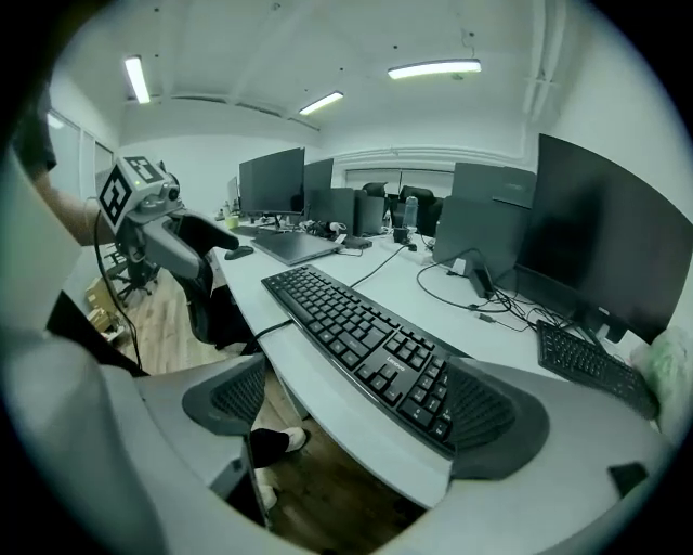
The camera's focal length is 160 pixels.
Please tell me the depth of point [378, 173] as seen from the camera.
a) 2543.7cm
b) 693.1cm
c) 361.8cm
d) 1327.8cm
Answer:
c
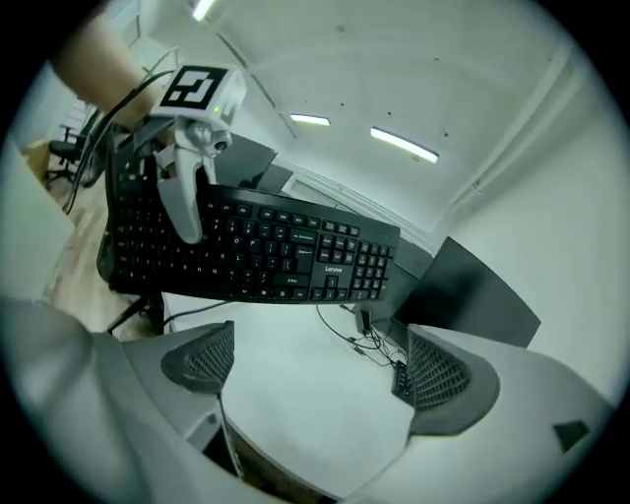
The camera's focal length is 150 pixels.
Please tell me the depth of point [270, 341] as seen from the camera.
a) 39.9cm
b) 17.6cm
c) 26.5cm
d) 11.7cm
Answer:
c
